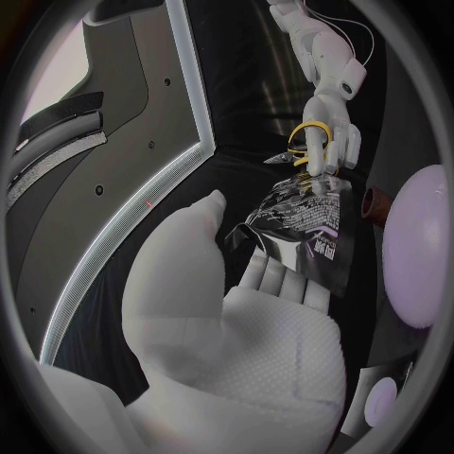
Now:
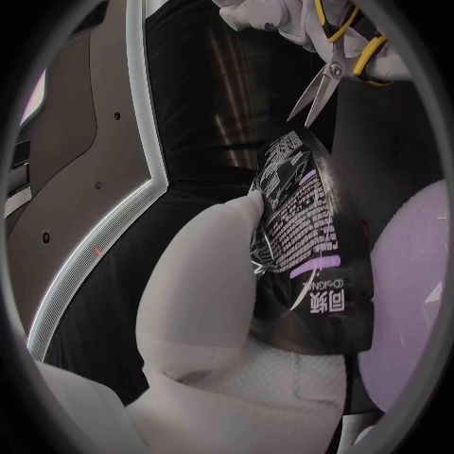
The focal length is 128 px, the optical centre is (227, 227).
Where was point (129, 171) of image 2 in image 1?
[179, 134]
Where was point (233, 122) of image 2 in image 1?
[280, 92]
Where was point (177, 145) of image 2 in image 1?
[225, 111]
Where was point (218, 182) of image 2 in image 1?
[264, 148]
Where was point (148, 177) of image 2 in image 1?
[197, 140]
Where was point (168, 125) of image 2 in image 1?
[216, 92]
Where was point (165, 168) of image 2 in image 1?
[212, 133]
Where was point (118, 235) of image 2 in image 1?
[168, 190]
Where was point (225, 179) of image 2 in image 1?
[271, 146]
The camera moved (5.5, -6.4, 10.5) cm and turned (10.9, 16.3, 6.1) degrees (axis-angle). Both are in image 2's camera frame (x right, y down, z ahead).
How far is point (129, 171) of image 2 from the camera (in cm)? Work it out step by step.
Same point in image 1: (179, 134)
Lens distortion: too large to triangulate
Estimated depth: about 101.2 cm
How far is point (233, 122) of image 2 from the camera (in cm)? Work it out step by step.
Same point in image 1: (280, 92)
Lens distortion: too large to triangulate
Estimated depth: about 93.6 cm
